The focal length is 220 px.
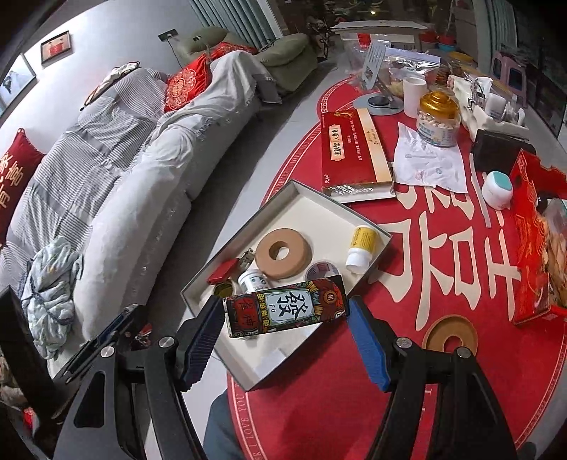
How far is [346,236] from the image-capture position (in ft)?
1.082

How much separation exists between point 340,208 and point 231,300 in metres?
0.262

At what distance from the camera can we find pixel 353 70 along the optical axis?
625mm

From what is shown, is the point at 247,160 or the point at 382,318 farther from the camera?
the point at 247,160

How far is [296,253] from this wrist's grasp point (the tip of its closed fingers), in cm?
19.5

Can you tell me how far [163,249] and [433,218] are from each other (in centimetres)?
96.0

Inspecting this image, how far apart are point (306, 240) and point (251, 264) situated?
99mm

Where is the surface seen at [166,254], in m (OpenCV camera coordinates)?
(-0.547, 0.059, 0.892)

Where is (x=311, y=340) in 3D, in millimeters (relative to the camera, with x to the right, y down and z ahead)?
(34, 133, 274)

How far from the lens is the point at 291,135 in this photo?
49.99 inches

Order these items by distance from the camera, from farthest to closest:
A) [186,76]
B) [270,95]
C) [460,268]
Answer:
[270,95] → [186,76] → [460,268]

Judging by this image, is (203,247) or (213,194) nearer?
(203,247)

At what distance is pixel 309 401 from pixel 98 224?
99.7 centimetres

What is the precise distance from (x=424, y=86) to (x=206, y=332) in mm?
583

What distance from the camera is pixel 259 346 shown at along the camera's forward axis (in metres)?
0.289

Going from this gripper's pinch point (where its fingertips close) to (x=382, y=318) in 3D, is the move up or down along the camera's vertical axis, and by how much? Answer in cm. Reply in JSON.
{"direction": "down", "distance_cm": 6.4}

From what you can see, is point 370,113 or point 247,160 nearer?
point 370,113

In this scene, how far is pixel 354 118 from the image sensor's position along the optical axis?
0.439 metres

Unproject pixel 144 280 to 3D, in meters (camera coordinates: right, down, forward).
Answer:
(-0.588, 0.158, 0.760)

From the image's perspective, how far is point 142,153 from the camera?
88.2 centimetres

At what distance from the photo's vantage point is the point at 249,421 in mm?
235

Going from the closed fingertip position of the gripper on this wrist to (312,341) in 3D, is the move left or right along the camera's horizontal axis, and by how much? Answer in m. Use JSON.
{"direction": "right", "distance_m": 0.034}

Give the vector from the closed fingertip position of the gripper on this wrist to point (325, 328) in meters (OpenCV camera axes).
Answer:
(0.052, 0.081, 0.146)

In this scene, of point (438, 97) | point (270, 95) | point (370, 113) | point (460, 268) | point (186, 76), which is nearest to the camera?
point (460, 268)

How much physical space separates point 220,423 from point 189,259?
2.890 feet

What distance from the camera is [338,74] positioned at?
1.630 metres

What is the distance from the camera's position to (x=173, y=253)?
1.080m
